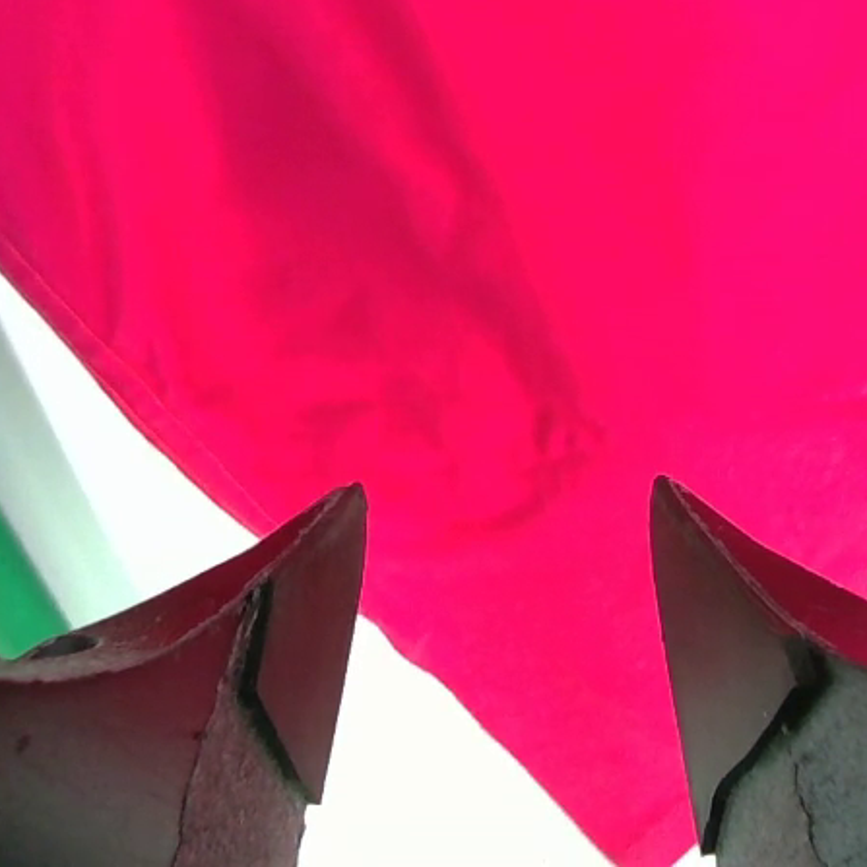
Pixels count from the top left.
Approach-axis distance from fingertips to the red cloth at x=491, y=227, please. Approximately 2.7 in.
